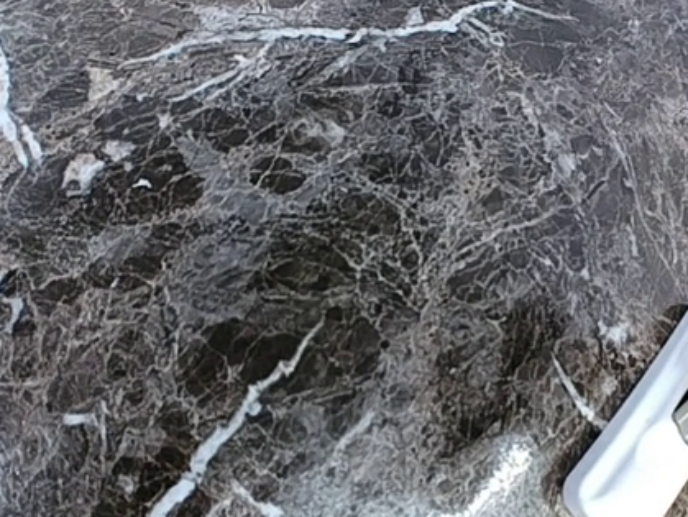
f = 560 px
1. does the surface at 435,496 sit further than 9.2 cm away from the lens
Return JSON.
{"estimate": true}
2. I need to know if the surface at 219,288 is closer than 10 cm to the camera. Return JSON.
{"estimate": false}
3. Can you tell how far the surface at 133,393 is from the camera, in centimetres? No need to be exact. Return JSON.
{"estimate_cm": 17}
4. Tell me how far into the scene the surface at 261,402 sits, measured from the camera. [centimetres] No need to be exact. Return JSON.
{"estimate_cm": 18}
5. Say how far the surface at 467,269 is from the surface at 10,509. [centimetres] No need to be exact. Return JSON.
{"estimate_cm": 18}
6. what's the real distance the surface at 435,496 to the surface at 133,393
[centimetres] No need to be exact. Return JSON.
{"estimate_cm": 11}
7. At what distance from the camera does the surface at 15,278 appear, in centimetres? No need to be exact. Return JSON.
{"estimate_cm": 17}
